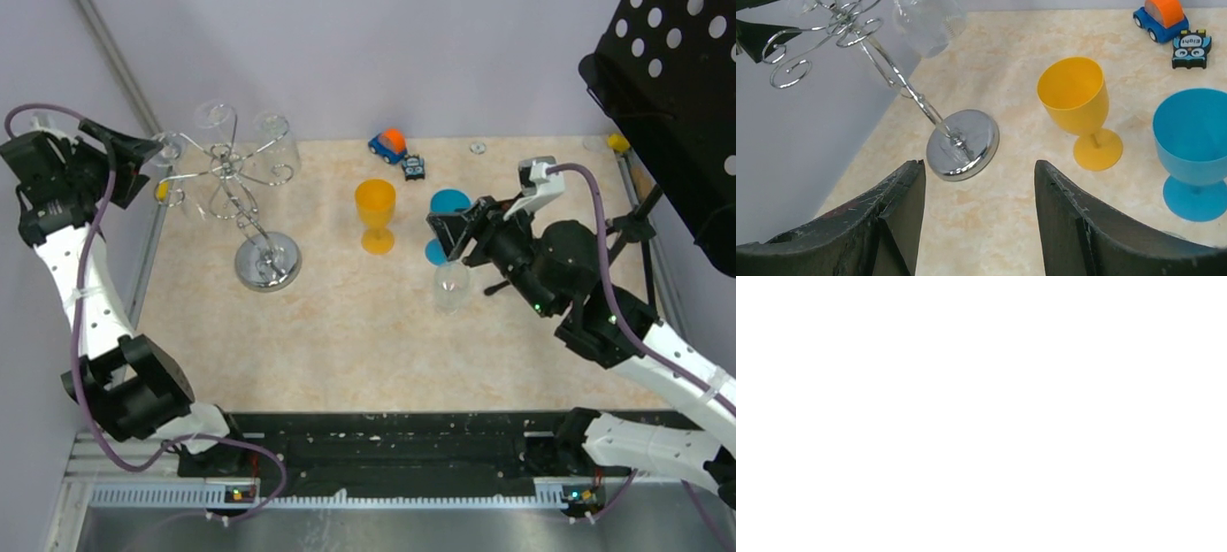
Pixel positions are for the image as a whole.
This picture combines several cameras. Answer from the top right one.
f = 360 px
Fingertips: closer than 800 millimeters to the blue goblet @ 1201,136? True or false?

true

